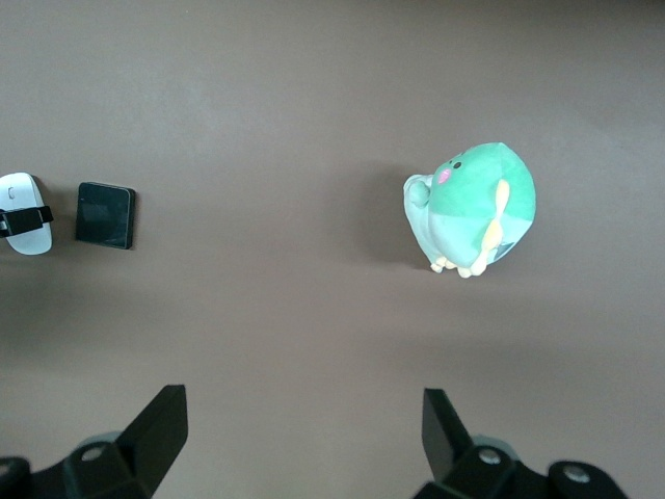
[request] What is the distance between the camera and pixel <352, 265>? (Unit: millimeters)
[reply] 565 mm
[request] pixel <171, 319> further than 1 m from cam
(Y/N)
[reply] N
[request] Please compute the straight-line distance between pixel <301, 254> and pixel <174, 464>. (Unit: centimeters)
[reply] 38.2 cm
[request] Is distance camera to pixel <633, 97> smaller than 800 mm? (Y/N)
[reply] Y
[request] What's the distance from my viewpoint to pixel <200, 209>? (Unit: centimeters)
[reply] 55.8 cm
